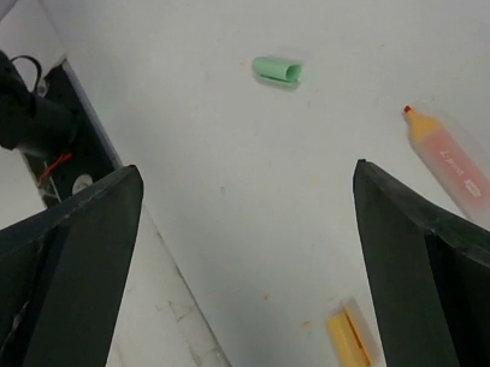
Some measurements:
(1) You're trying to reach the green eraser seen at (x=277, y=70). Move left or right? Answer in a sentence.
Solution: With the gripper as reference, the green eraser seen at (x=277, y=70) sits to the right.
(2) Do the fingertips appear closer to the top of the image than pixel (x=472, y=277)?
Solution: Yes.
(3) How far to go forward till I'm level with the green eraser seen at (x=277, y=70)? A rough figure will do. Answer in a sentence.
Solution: Depth-wise, along the approach, the green eraser seen at (x=277, y=70) lies in front of the fingers by 0.21 metres.
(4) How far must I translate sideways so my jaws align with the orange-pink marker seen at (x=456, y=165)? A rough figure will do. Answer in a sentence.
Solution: I need to move sideways to line up with the orange-pink marker seen at (x=456, y=165), and the move is 0.14 metres right.
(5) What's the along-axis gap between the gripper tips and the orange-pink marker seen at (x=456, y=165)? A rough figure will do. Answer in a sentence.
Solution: The along-axis distance from the fingertips to the orange-pink marker seen at (x=456, y=165) works out to 0.10 metres.
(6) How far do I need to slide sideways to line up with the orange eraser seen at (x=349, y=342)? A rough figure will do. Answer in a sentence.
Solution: The left-right offset of the orange eraser seen at (x=349, y=342) with respect to the end effector is 0.06 metres right.
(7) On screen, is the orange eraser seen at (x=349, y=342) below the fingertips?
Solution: Yes.
